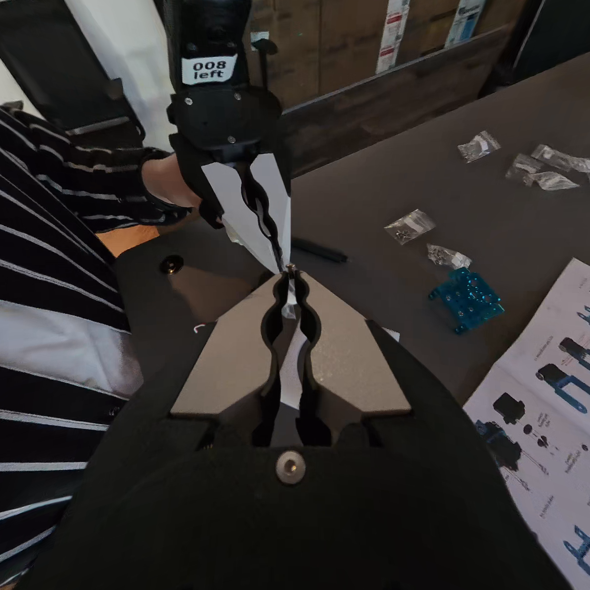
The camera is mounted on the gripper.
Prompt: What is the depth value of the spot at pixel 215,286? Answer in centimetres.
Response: 34.2

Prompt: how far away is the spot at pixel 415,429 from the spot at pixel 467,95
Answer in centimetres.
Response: 346.5

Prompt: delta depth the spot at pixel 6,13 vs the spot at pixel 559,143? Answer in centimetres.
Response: 78.1

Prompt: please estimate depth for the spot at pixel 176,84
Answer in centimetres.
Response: 18.9

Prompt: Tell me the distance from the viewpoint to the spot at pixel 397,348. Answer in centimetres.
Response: 8.3

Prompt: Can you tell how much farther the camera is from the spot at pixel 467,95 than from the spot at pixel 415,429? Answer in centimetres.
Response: 233.7

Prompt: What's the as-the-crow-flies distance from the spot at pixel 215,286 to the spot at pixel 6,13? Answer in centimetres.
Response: 208.7

